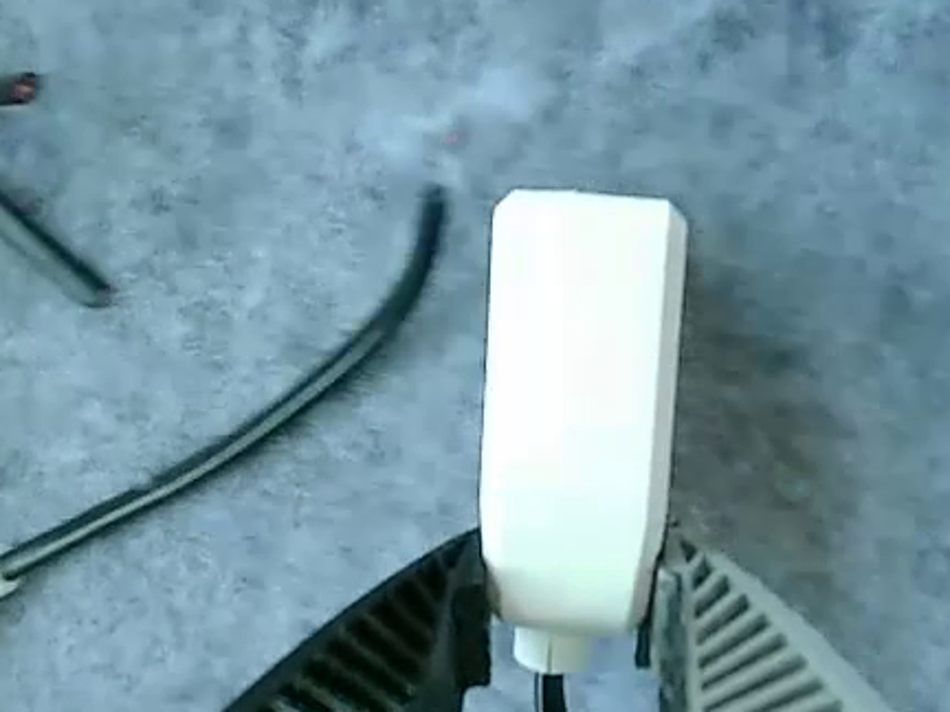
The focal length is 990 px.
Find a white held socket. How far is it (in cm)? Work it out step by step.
Position in the image: (586, 370)
Opposite edges: (565, 646), (591, 194)
Apparent size = √((591 - 565)² + (646 - 194)²) = 453 px
True size ≈ 5.4 cm
Depth = focal length · true size / apparent size = 990 · 5.4 / 453 = 11.8 cm
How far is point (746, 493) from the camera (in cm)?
13.8
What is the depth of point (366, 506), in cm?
15.8
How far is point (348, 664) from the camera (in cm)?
10.1
